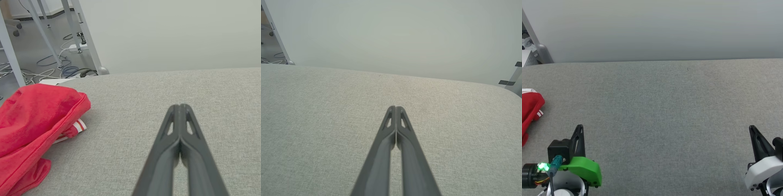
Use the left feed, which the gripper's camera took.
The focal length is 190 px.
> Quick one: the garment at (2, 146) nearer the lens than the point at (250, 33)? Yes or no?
Yes
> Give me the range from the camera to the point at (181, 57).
Approx. 681 millimetres
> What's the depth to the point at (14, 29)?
Approx. 2548 millimetres
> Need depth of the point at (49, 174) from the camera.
Approx. 292 millimetres
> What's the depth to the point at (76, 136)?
Approx. 338 millimetres
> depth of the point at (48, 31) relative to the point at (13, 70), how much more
Approx. 1340 millimetres
